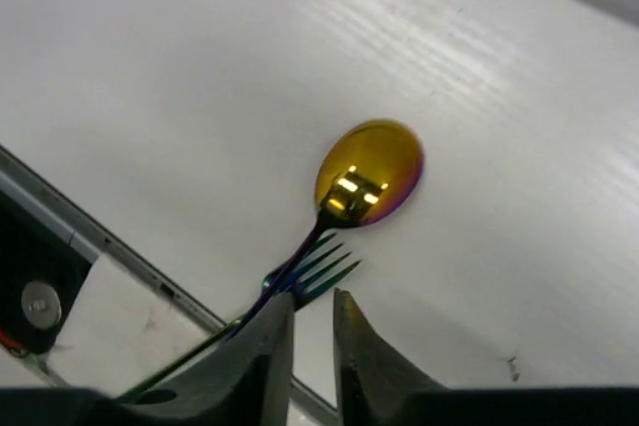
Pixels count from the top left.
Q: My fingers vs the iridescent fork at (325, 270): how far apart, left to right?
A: 0.3 cm to the right.
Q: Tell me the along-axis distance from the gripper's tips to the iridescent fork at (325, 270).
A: Around 6.0 cm.
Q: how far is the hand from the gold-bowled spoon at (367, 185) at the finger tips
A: Around 8.3 cm.
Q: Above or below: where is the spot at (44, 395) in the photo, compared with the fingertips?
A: Below.
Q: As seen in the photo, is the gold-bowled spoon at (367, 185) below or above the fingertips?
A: Above.
